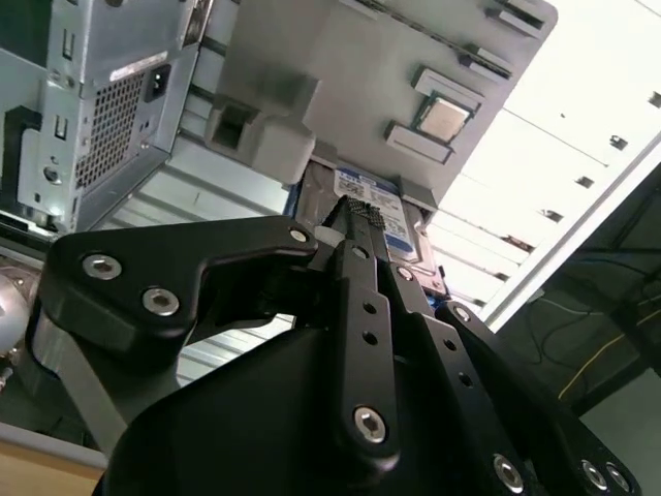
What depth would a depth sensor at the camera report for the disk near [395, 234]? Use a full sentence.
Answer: The camera is separated from the disk near [395, 234] by 282 mm.
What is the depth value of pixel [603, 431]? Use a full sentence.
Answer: Relative to the camera, pixel [603, 431] sits at a depth of 1674 mm.
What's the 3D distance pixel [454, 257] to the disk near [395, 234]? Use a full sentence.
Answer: In the real scene, pixel [454, 257] and the disk near [395, 234] are separated by 164 mm, point to point.
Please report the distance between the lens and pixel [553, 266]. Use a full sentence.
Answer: Pixel [553, 266] lies at roughly 418 mm from the camera.
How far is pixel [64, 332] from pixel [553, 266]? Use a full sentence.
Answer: The direct distance between pixel [64, 332] and pixel [553, 266] works out to 445 mm.
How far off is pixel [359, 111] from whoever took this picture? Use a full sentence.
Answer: In camera coordinates, pixel [359, 111] has a depth of 337 mm.
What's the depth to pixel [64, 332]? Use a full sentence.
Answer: Pixel [64, 332] lies at roughly 70 mm from the camera.
